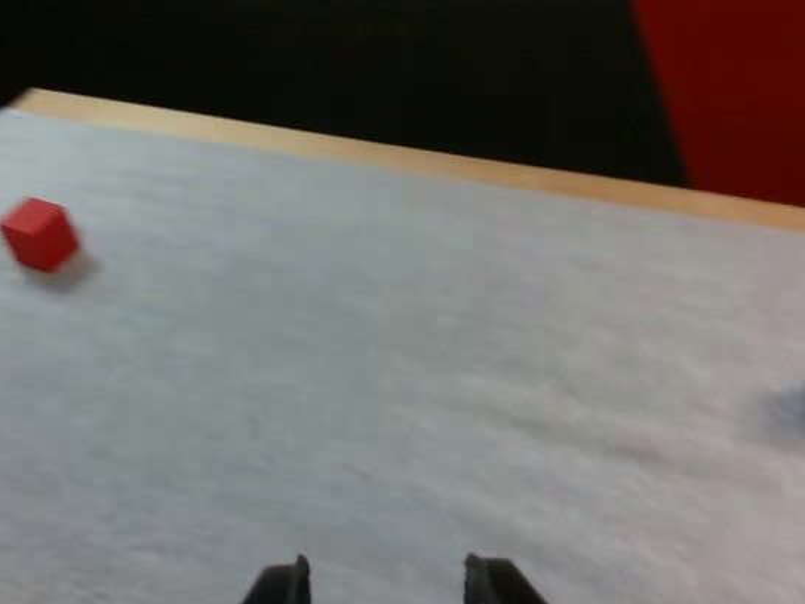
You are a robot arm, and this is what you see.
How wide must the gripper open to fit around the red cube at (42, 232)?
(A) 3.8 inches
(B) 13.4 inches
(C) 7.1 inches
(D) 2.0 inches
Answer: D
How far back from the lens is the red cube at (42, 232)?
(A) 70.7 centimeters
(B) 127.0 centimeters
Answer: A
